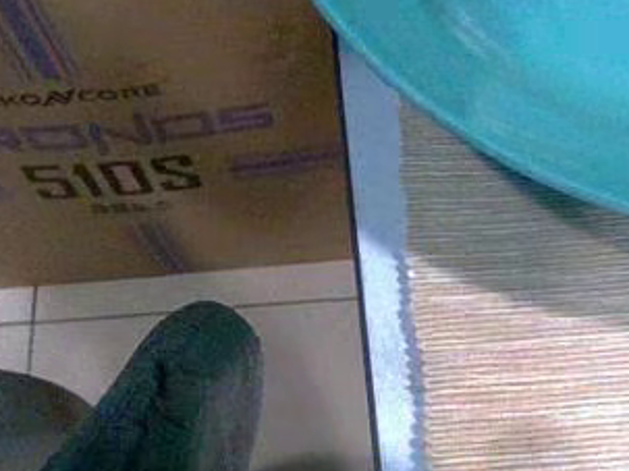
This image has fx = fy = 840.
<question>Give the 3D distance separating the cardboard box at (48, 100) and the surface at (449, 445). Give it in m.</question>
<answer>0.54</answer>
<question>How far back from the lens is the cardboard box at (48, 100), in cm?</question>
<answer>64</answer>
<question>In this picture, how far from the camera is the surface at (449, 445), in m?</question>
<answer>0.17</answer>
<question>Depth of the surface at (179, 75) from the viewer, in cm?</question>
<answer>62</answer>
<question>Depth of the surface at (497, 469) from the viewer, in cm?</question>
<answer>16</answer>
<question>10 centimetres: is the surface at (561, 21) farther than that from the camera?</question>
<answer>Yep</answer>
